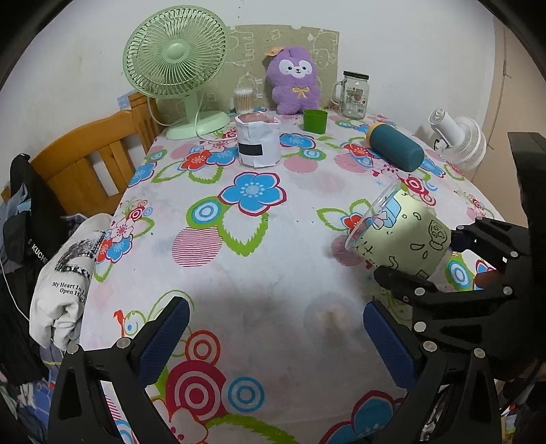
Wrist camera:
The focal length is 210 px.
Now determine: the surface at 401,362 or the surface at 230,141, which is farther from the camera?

surface at 230,141

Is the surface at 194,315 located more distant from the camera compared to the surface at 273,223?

no

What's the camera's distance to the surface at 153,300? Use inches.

6.6

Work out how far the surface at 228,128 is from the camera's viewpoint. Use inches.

17.4

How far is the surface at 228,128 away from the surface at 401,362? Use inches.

20.3

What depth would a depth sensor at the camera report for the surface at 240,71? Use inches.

18.0

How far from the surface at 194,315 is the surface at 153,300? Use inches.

1.8

